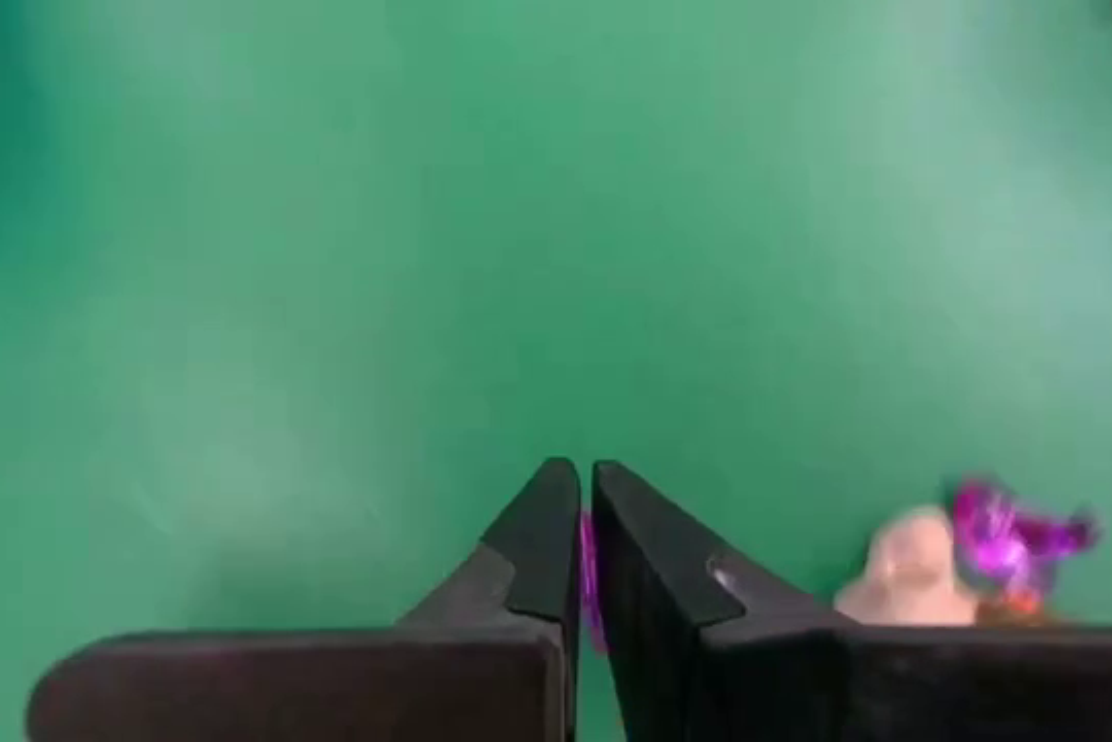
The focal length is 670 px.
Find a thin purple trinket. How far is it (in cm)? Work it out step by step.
Pixel: (1018, 543)
Endpoints: (953, 521), (1067, 558)
Apparent size = √((1067 - 953)² + (558 - 521)²) = 120 px
Real size ≈ 2.3 cm
Depth = focal length · real size / apparent size = 670 · 2.3 / 120 = 12.8 cm
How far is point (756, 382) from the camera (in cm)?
13.4
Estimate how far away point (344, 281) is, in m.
0.134
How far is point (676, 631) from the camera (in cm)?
6.2
